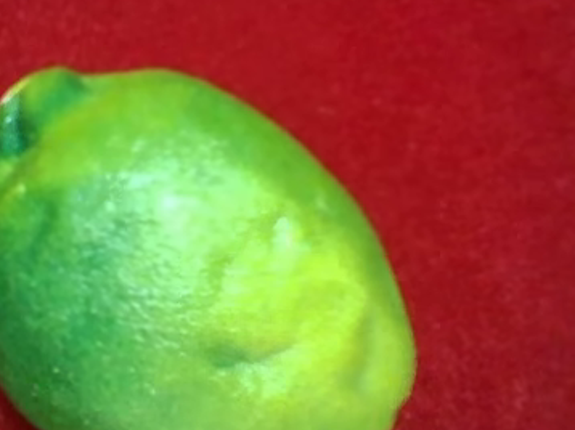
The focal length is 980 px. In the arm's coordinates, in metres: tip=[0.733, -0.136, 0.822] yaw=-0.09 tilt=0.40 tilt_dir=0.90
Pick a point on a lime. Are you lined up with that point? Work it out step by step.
Lime: at (182, 289)
Where the gripper would land: (223, 340)
Offset right in the image ≈ -0.006 m
Offset up in the image ≈ 0.008 m
Image right, in the arm's axes = (cos(yaw), sin(yaw)) = (cos(-0.09), sin(-0.09)) = (0.996, -0.090)
Image up, in the arm's axes = (-sin(yaw), cos(yaw)) = (0.090, 0.996)
Move = offset right · image right + offset up · image up = -0.006 · (0.996, -0.090) + 0.008 · (0.090, 0.996) = (-0.005, 0.009) m
Goal = tip + move = (0.733, -0.136) + (-0.005, 0.009) = (0.728, -0.127) m
Length of the move = √((-0.005)² + 0.009²) = 0.010 m
Lined up (within 0.02 m)? 0.010 < 0.02, so yes
